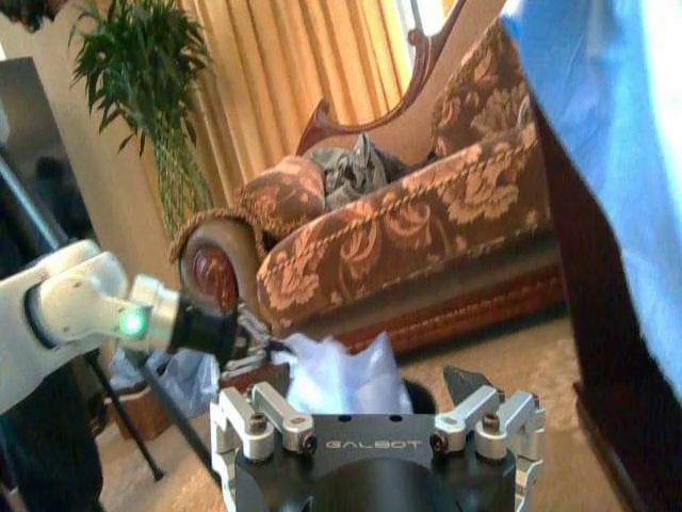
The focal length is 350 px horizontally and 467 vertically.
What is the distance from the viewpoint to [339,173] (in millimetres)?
1692

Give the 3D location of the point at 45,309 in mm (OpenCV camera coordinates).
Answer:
(-342, 39, 391)

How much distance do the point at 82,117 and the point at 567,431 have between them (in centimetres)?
310.3

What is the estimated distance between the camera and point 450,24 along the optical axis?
70.58 inches

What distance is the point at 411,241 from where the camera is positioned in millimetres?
1003

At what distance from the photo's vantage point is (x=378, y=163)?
1.575 m

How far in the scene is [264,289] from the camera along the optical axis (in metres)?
1.166

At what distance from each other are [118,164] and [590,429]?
3.142m

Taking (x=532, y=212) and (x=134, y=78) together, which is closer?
(x=532, y=212)

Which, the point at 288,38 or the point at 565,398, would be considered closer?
the point at 565,398

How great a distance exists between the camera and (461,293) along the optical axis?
3.525 feet

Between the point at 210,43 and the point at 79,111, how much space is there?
100.1 centimetres

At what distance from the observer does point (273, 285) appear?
1.153 metres

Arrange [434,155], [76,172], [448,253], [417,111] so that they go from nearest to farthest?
[448,253], [434,155], [417,111], [76,172]

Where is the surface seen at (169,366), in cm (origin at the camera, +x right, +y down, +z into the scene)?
(-82.2, 36.1, 161.8)

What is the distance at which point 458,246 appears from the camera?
0.963 meters

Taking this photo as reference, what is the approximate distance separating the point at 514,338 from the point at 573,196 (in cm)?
54.3

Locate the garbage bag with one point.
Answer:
(341,378)
